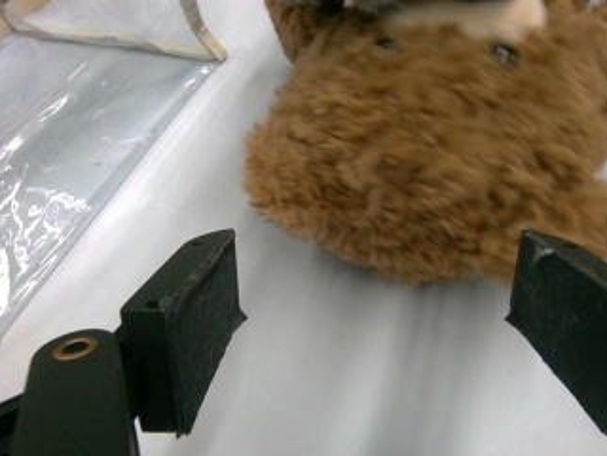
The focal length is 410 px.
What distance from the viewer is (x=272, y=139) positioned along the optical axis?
0.542ft

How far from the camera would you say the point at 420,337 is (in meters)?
0.186

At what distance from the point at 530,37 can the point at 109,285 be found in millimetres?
224

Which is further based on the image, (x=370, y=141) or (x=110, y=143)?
(x=110, y=143)

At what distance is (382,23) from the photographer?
15.5 centimetres

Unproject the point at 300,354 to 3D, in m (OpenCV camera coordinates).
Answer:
(-0.001, 0.058, 0.190)

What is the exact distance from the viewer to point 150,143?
28.2 cm

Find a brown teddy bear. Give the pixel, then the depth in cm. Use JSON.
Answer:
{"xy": [429, 162], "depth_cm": 13.8}

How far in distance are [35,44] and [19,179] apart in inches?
6.31

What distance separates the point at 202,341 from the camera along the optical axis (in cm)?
7.7

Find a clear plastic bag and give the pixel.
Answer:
[40, 171]

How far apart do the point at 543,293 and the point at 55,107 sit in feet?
1.125

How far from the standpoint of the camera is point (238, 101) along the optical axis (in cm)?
29.7

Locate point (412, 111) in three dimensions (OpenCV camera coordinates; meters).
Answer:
(0.038, -0.041, 0.141)

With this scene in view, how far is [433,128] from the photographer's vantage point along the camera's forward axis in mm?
139

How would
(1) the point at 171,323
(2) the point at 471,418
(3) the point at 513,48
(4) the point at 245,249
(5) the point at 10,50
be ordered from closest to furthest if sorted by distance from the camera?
(1) the point at 171,323 < (3) the point at 513,48 < (2) the point at 471,418 < (4) the point at 245,249 < (5) the point at 10,50

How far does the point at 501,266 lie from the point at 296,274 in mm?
102

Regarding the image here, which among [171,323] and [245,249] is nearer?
[171,323]

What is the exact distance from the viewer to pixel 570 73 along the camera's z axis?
0.456 ft
